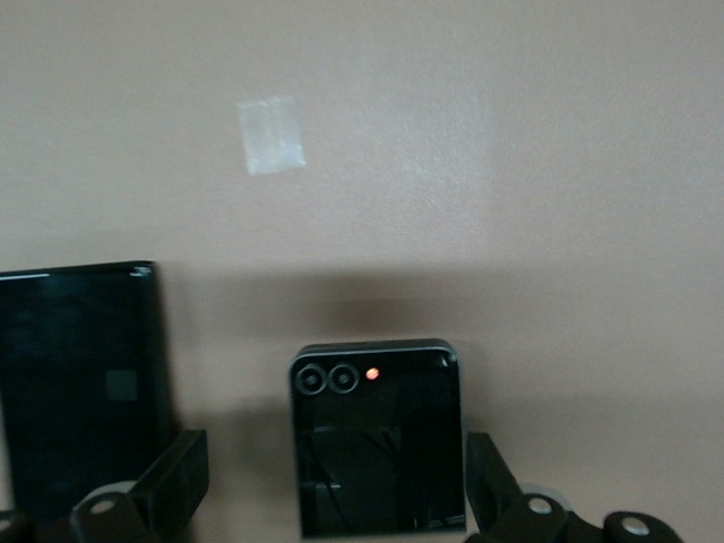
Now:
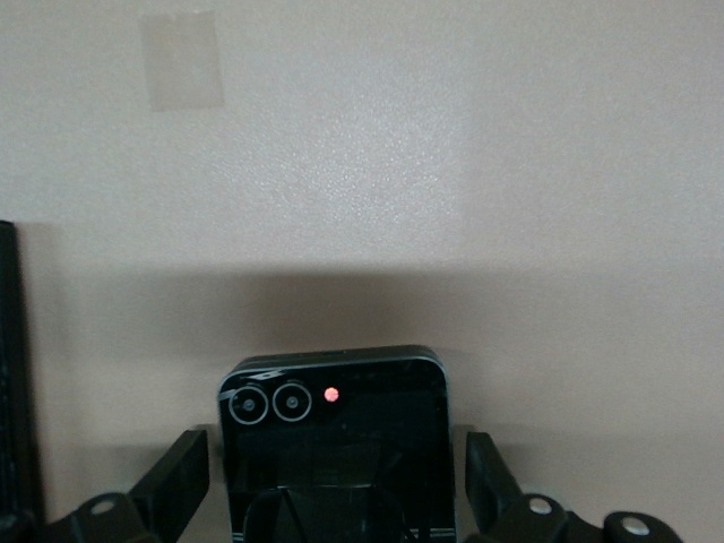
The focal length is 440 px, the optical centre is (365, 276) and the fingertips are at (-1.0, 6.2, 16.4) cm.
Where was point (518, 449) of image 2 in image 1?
[527, 424]
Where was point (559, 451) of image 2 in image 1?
[560, 427]
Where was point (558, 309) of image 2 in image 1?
[566, 297]
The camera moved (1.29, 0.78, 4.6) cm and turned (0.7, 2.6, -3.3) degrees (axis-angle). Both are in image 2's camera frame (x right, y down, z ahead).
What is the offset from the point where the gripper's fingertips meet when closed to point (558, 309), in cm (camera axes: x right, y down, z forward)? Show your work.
Match in image 1: (566, 297)
Lens distortion: small
Without the rotation = (566, 297) rotated by (-0.7, -2.6, 3.3) degrees = (541, 313)
Shift in x = 541 - 558 = -17 px
Pixels from centre = 541 - 365 = 176 px
Depth = (focal length * move right - pixels from centre * move ahead) / shift = (440 * 1.29 - 176 * 4.6) / (-17) = (567.6 - 809.6) / (-17) = -242 / (-17) = 14.2 cm
Right of the camera = (x - centre x) * depth / focal length = (558 - 365) * 14.2 / 440 = 6.2 cm
Down from the camera = (y - centre y) * depth / focal length = (309 - 276) * 14.2 / 440 = 1.1 cm
From the fingertips = (right, down, depth) - fingertips = (6.2, 1.1, 14.2) - (-1.0, 6.2, 16.4) = (7.2, -5.1, -2.2) cm
Is that point where the fingertips would close? no
